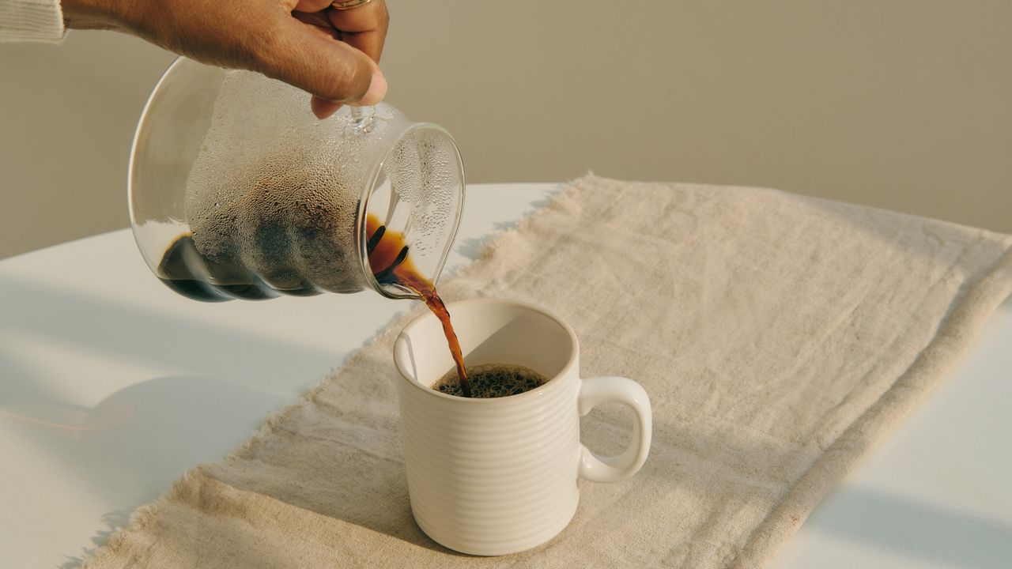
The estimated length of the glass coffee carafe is 15.0 centimetres.
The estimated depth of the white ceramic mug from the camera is 66.3 centimetres.
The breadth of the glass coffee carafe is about 9.6 centimetres.
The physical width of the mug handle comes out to 3.3 centimetres.
